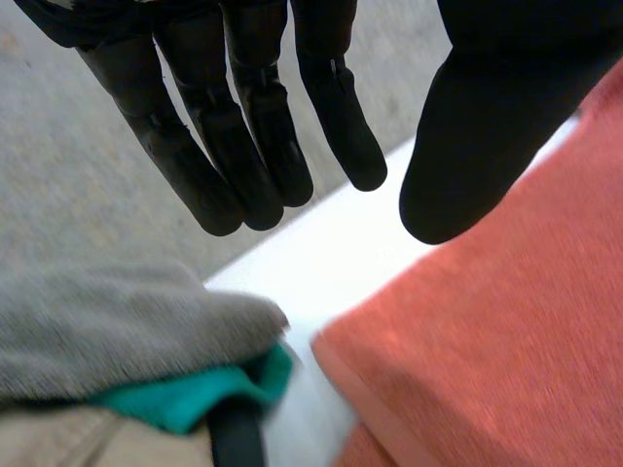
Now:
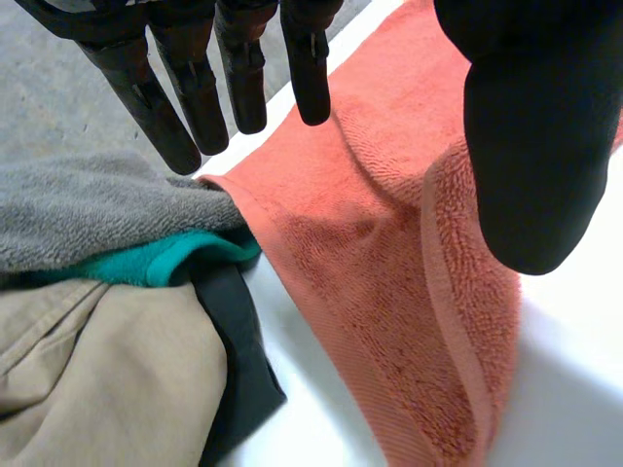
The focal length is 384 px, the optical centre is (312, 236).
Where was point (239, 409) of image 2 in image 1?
out of view
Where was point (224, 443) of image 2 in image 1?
out of view
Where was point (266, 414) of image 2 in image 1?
out of view
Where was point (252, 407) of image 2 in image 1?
out of view
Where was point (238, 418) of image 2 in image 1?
out of view
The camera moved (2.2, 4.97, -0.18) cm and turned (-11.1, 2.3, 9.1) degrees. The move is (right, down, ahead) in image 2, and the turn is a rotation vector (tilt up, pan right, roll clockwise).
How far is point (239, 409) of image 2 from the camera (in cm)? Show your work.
In image 1: out of view, so can't triangulate
Depth ≈ 18.2 cm
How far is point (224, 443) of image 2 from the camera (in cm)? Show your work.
In image 1: out of view, so can't triangulate
Depth ≈ 17.7 cm
